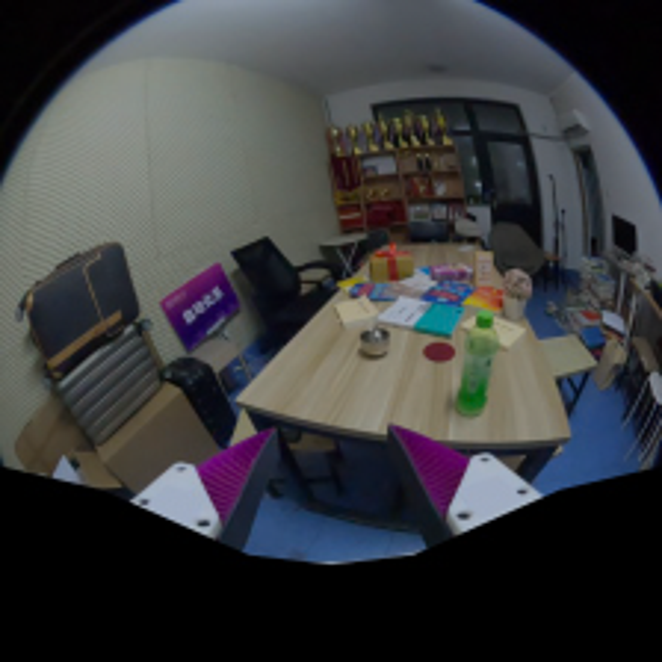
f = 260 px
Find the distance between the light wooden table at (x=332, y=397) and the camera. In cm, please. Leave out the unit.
58.4
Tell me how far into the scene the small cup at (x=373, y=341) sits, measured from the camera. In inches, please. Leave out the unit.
27.6
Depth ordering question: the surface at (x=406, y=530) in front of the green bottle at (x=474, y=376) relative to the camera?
nope
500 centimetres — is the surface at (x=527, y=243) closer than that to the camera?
yep
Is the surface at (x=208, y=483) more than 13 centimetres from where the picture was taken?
nope
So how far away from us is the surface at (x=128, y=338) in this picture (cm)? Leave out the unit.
91.9
